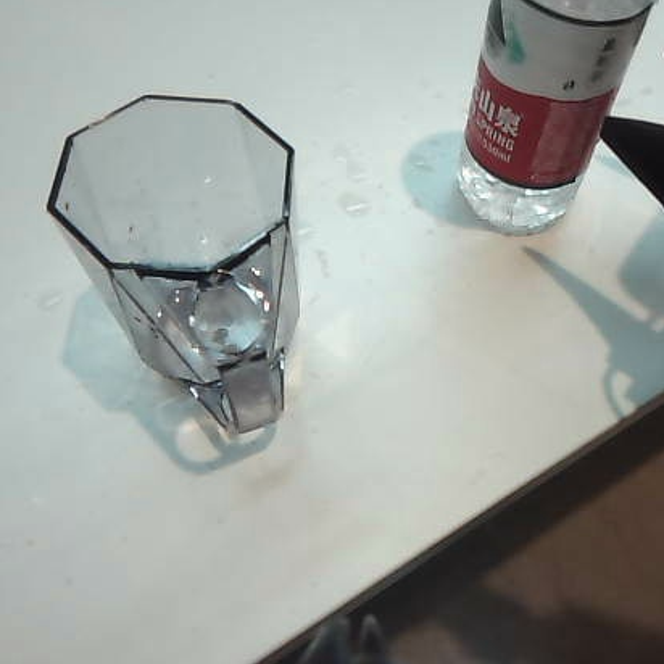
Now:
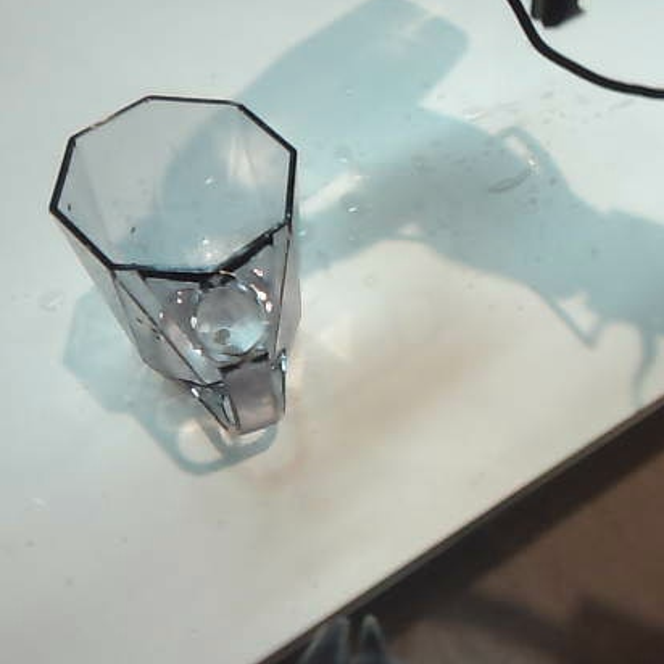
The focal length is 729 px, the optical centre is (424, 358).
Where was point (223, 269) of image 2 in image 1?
[220, 268]
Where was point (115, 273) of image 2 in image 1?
[112, 272]
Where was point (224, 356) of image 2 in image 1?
[223, 355]
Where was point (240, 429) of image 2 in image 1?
[239, 428]
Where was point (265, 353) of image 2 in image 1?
[262, 352]
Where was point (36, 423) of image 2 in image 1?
[34, 422]
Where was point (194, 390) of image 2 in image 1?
[192, 389]
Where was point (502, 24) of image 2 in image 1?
hidden
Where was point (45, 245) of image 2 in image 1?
[44, 245]
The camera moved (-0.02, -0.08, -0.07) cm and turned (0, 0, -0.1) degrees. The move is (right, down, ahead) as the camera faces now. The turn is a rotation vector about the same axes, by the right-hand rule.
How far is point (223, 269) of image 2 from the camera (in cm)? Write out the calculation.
In image 1: (220, 268)
Lens distortion: small
With the camera's turn undone = (220, 268) rotated by (0, 0, 0.1) degrees = (220, 268)
Disparity in x = 220 - 223 = -3 px, too small to triangulate
Estimated depth: about 23.3 cm
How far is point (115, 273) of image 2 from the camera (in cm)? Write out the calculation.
In image 1: (112, 272)
Lens distortion: small
With the camera's turn undone = (112, 272) rotated by (0, 0, 0.1) degrees = (112, 271)
Disparity in x = 112 - 115 = -3 px, too small to triangulate
Estimated depth: about 23.3 cm
